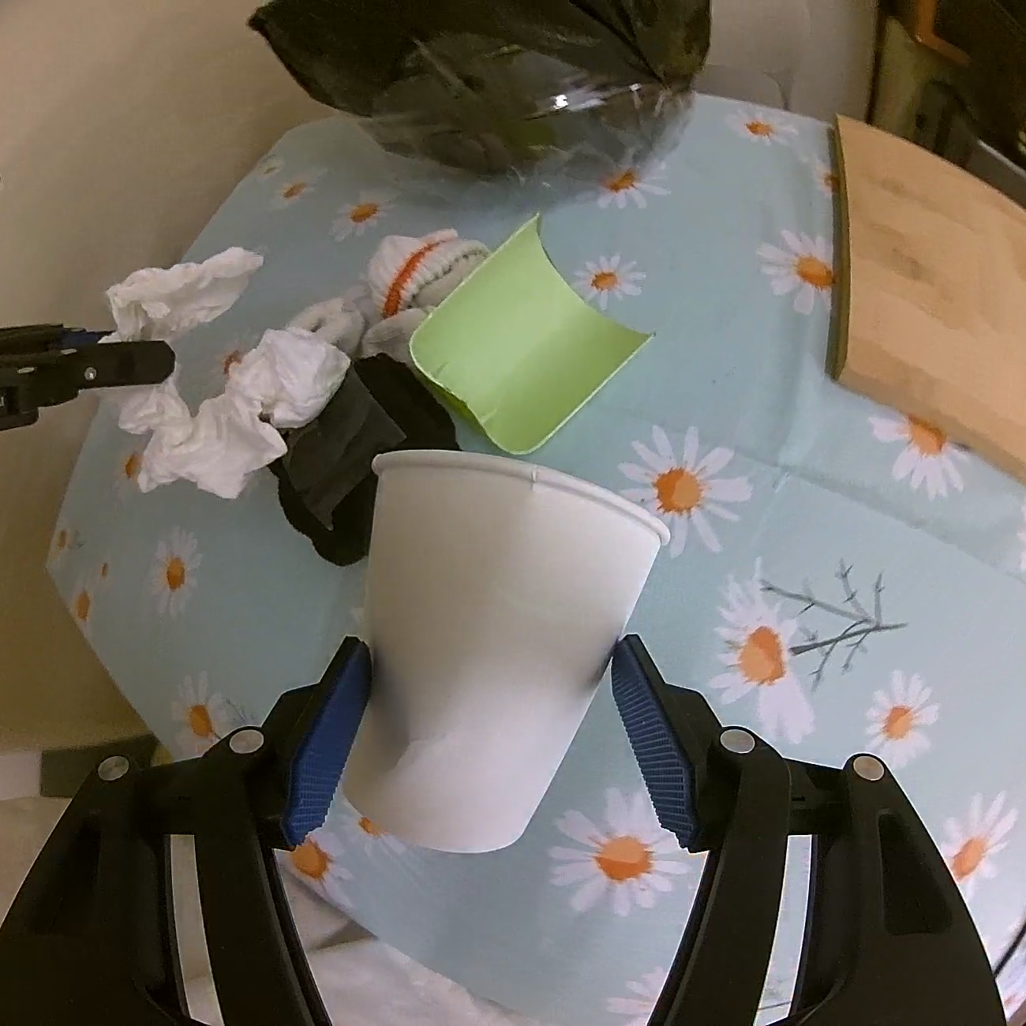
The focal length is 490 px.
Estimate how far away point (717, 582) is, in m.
0.17
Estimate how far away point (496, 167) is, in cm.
22.1
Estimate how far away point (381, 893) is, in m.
0.18
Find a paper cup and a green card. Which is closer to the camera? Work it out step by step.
Paper cup: at (495, 648), depth ≈ 9.3 cm
Green card: at (526, 356), depth ≈ 20.1 cm
Compare the depths: 9.3 < 20.1
Closer to the camera: paper cup
